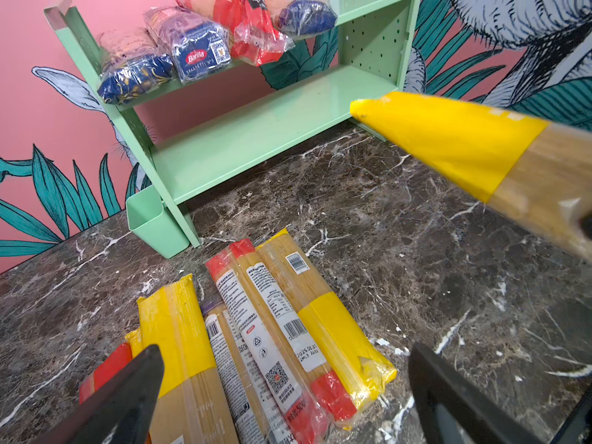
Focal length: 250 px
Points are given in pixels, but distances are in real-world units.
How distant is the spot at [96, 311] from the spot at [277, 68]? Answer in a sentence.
The distance is about 26.0 inches.
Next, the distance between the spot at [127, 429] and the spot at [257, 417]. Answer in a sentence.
My estimate is 10.0 inches.
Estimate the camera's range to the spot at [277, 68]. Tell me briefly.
Close to 26.2 inches.
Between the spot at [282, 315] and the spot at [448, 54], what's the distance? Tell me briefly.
25.6 inches or so.
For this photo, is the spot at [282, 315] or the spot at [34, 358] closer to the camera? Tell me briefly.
The spot at [282, 315], it seems.
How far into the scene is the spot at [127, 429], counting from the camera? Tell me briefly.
Maybe 3.0 inches.
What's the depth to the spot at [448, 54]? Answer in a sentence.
The depth is 22.8 inches.
